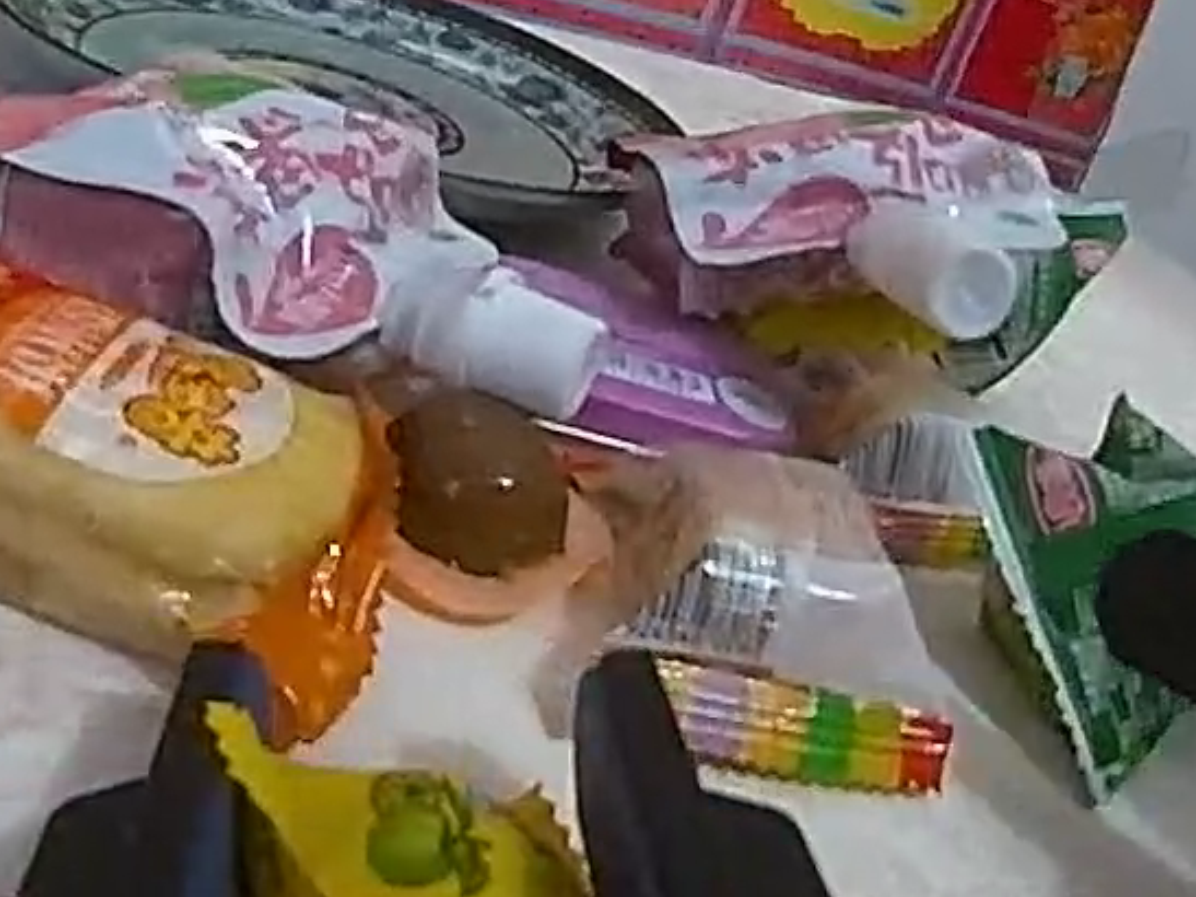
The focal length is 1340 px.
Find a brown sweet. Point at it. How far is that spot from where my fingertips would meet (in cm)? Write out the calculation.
Where the fingertips would meet: pixel (405, 689), depth ≈ 13.1 cm
Brown sweet: pixel (482, 473), depth ≈ 16.8 cm
Ahead = object depth - fingertip depth = 16.8 - 13.1 = 3.7 cm
Right of the fingertips ≈ 1.0 cm
Down from the fingertips ≈ -1.8 cm
Distance = sqrt(ahead^2 + right^2 + down^2) = sqrt(3.7^2 + 1.0^2 + (-1.8)^2) = 4.2 cm
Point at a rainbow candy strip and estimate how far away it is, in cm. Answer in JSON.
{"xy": [786, 729], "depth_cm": 15.0}
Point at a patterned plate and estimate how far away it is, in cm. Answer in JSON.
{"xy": [530, 119], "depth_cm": 35.4}
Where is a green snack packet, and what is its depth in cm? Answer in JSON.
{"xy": [1065, 513], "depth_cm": 17.9}
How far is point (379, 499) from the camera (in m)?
0.155
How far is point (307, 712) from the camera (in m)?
0.128
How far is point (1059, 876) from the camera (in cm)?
14.5
